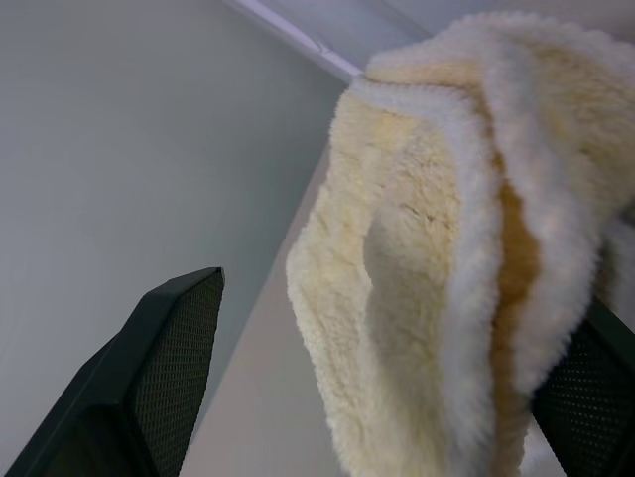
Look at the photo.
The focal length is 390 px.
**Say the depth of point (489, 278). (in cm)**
6.5

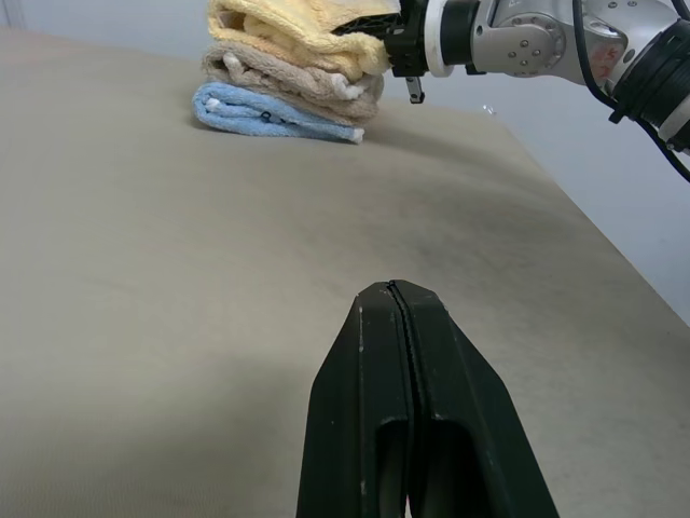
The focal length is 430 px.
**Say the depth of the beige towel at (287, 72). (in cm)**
36.6

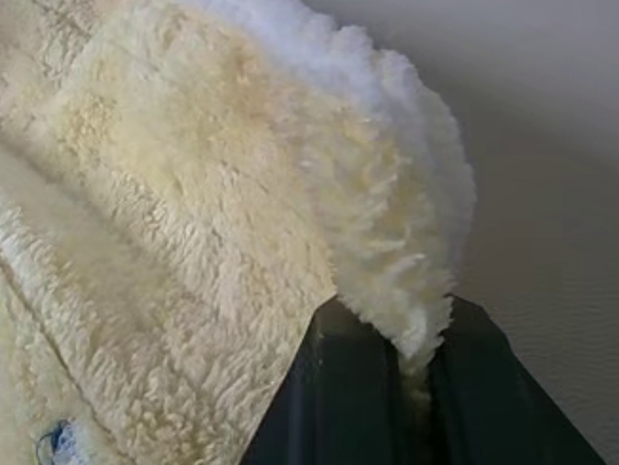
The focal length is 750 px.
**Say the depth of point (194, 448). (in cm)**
8.5

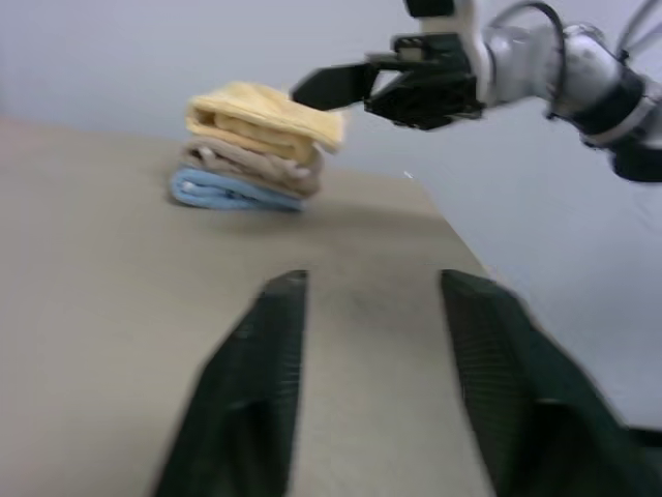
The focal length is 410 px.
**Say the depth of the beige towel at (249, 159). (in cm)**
44.9

